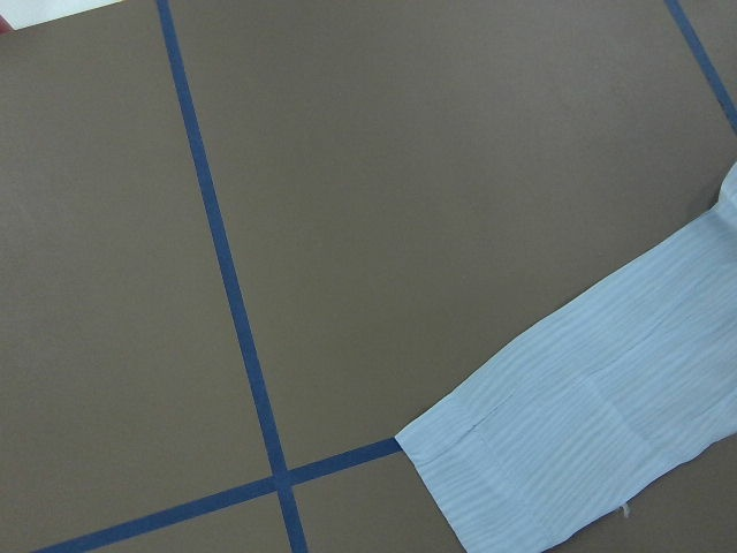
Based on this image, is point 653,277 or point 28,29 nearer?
point 653,277

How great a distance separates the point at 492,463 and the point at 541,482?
33mm

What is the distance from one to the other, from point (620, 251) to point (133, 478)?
368 mm

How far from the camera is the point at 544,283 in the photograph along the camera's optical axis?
37.8 cm

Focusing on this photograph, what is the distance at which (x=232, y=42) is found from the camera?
42.8cm

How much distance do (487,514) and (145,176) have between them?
33.7 centimetres

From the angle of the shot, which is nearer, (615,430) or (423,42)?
(615,430)

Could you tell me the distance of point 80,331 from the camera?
373 millimetres

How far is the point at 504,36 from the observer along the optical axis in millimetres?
427

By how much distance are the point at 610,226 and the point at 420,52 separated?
0.650ft

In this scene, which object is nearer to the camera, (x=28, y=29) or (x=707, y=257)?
(x=707, y=257)

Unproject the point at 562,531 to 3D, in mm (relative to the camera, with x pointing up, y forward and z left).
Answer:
(-158, 335, -121)

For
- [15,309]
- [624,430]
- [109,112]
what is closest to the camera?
[624,430]

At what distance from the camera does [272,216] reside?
15.44 inches

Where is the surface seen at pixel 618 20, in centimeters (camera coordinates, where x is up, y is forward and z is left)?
(20.9, 43.0, -20.1)

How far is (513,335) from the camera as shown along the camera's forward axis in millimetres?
370

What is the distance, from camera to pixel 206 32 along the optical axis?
0.431 m

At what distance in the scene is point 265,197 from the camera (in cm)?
39.6

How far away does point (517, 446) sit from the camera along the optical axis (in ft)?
1.151

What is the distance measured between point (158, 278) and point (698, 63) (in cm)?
44.5

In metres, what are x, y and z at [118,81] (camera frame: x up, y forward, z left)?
(0.156, 0.420, 0.197)

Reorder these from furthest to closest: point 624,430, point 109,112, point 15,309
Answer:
1. point 109,112
2. point 15,309
3. point 624,430

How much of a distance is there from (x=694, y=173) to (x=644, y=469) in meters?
0.218
